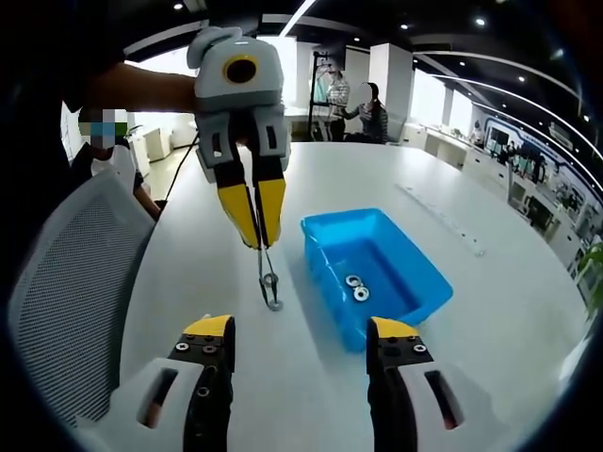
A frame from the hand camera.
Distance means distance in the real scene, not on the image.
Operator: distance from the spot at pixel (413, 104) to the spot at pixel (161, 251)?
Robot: ~208 in
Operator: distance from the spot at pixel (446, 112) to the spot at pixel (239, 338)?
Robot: ~244 in
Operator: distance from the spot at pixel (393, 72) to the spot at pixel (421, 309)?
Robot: ~185 in
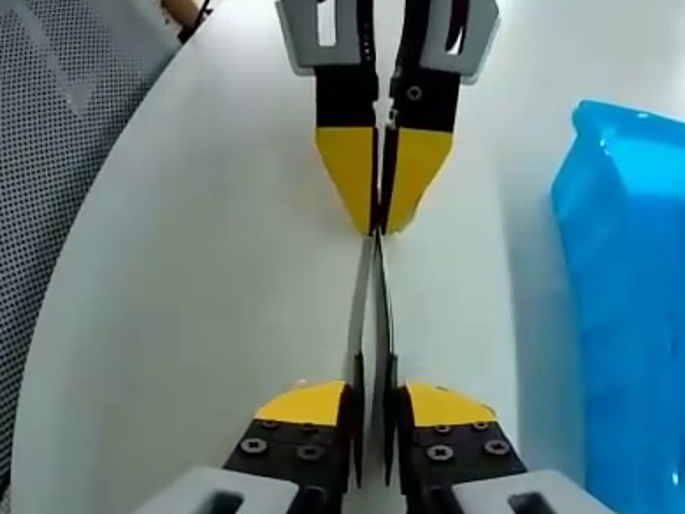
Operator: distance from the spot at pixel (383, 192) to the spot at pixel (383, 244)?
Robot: ~1 in
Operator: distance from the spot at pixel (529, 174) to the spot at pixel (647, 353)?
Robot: ~5 in
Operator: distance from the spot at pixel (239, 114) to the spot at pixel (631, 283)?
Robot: ~8 in
